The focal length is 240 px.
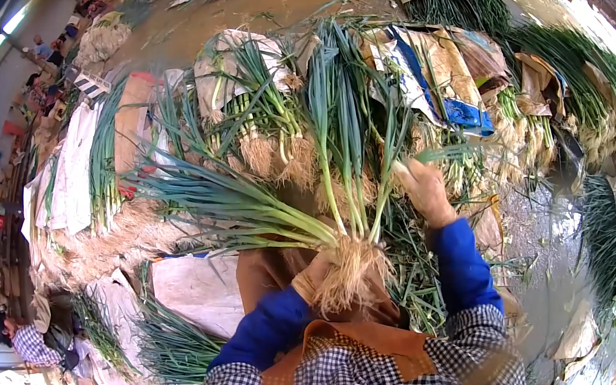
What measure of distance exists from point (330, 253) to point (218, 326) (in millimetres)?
769

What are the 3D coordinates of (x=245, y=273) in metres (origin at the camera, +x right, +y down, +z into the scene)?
(-0.154, 0.193, 0.550)

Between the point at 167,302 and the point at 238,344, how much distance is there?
0.810m

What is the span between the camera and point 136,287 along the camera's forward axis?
101.2cm

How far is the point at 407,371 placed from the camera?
0.699ft

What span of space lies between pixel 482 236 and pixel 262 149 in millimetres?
842

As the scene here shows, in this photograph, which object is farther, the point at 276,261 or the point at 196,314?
the point at 196,314

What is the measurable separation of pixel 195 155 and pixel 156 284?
767 mm

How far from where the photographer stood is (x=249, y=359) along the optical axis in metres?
0.327

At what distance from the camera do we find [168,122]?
623mm

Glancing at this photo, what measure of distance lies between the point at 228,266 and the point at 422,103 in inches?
35.85

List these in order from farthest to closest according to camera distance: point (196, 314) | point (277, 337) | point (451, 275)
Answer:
1. point (196, 314)
2. point (277, 337)
3. point (451, 275)

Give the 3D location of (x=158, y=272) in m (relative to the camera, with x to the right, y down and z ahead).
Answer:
(-0.730, 0.372, 0.971)

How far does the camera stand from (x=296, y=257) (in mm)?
524

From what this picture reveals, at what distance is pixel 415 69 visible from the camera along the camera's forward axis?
62.9cm

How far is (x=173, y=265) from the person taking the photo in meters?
0.980

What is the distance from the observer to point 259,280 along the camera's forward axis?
540mm

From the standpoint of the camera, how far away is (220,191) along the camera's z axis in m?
0.628

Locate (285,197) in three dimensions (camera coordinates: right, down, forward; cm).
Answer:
(-6.6, 1.3, 71.0)

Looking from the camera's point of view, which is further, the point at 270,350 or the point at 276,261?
the point at 276,261

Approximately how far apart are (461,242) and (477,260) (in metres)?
0.054

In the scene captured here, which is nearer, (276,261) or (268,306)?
(268,306)

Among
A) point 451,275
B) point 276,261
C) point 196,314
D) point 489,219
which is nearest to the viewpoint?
point 451,275
